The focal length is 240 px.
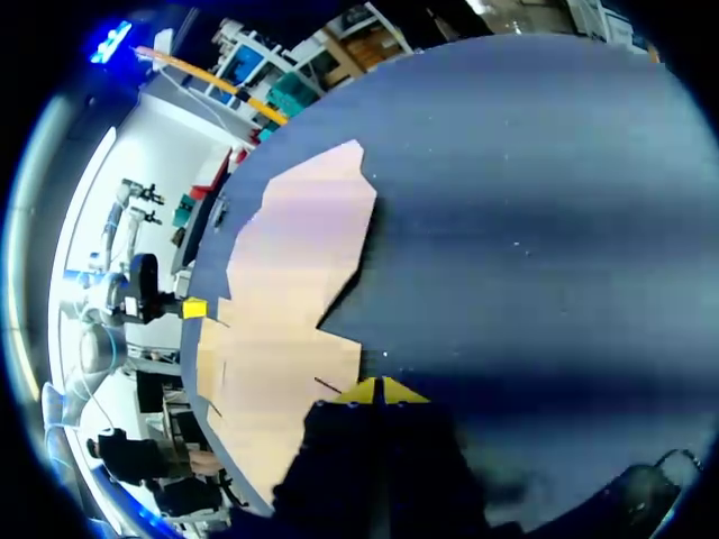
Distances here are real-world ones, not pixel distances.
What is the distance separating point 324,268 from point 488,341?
0.130 metres

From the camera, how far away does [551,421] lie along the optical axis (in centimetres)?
7.4

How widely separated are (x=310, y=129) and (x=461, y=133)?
0.270 metres

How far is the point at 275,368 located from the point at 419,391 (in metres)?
0.139

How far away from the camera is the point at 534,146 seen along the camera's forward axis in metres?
0.107

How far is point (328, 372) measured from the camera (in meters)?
0.156

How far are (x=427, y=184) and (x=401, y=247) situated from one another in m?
0.049

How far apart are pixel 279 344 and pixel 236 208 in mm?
371

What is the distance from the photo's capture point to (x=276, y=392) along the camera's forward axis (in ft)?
0.609

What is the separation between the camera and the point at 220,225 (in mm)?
468

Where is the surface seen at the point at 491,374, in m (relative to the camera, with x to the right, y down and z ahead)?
(0.056, 0.042, 0.099)

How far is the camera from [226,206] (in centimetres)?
49.1

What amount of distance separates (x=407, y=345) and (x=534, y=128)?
17.2 cm

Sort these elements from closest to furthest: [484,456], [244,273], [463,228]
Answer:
1. [484,456]
2. [463,228]
3. [244,273]

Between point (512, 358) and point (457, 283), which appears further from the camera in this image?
point (457, 283)

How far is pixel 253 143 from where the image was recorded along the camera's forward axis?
2510 mm

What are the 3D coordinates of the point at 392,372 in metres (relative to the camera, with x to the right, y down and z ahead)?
(0.010, 0.049, 0.130)

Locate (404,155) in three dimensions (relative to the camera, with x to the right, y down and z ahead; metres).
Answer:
(0.024, -0.107, 0.168)

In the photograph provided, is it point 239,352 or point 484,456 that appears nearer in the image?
point 484,456

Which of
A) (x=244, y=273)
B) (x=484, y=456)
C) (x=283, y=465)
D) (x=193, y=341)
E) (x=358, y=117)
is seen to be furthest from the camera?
(x=193, y=341)

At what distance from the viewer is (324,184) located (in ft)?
0.709

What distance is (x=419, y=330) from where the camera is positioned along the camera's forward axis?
12.7 cm

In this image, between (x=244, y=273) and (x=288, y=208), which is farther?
(x=244, y=273)
